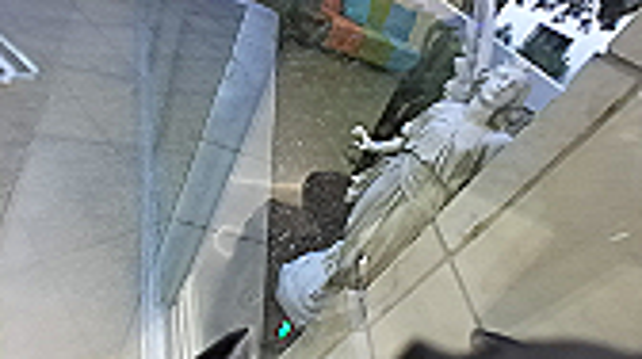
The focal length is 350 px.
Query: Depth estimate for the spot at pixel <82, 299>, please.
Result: 1.53 m
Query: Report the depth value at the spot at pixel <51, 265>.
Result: 1.53 m
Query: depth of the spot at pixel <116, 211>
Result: 1.56 m
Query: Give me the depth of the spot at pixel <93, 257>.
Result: 1.59 m
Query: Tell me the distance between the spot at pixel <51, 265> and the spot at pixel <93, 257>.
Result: 0.16 m
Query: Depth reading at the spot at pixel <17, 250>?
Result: 1.50 m
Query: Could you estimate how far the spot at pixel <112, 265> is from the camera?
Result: 1.60 m
